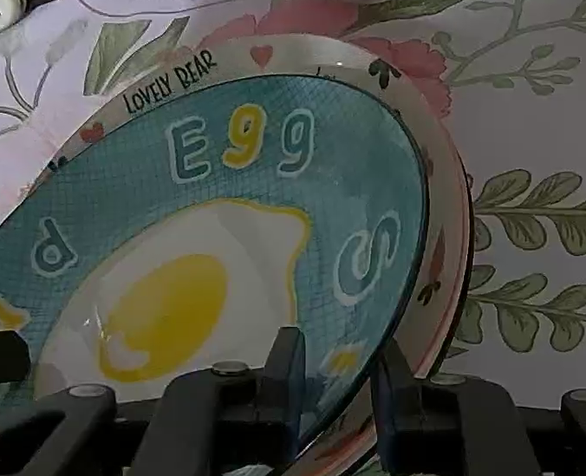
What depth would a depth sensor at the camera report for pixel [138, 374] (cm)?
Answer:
19.7
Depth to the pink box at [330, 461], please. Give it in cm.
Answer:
Not in this picture.
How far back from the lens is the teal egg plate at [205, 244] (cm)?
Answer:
22.2
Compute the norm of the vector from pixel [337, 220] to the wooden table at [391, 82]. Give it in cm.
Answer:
Wooden table not visible.
